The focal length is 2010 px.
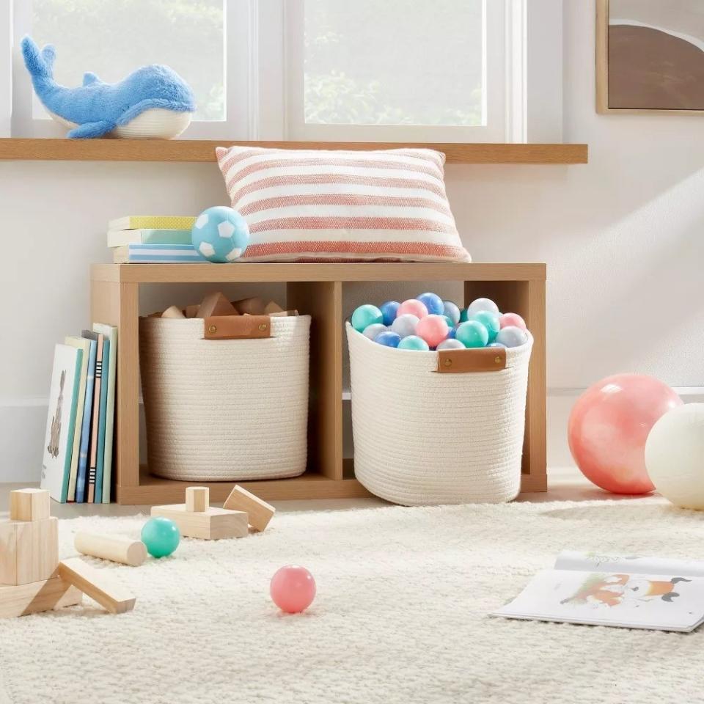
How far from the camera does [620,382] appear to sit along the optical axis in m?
4.21

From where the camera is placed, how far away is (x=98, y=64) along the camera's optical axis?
499cm

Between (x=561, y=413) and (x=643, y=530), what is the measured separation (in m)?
1.63

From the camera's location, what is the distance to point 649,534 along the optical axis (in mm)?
3463

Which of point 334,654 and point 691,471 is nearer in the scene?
point 334,654

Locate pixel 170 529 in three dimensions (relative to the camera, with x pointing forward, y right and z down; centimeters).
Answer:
(308, -28, 27)

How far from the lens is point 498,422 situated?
3953 millimetres

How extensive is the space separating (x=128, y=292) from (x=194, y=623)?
63.8 inches

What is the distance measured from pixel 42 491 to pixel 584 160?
283cm

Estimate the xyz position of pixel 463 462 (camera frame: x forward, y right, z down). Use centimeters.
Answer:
(393, 22, 22)

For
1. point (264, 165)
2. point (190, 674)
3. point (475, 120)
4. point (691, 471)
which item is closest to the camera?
point (190, 674)

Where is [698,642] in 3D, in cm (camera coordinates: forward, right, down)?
(232, 40, 33)

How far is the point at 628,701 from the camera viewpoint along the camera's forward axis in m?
1.97

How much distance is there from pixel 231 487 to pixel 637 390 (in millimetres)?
863

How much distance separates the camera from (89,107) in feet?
15.5

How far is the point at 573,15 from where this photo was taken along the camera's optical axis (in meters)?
5.16

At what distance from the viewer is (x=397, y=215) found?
4.43 meters

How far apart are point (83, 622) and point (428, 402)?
59.1 inches

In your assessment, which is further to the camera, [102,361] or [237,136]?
[237,136]

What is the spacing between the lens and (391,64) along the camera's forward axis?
5.23m

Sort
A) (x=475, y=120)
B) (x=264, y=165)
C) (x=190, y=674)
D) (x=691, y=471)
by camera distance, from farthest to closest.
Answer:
(x=475, y=120) → (x=264, y=165) → (x=691, y=471) → (x=190, y=674)

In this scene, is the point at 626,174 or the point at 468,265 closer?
the point at 468,265

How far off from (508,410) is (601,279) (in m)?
1.33
